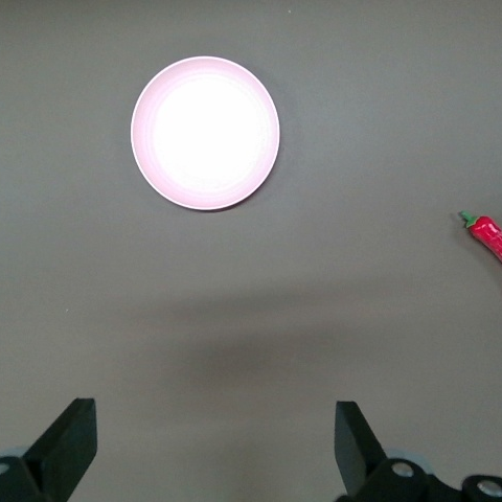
Planning a pinch grasp: is the pink plate narrower than the 250mm finger gap? (Y/N) Answer: Y
Say the depth of the pink plate. I need it in mm. Just the number. Answer: 546
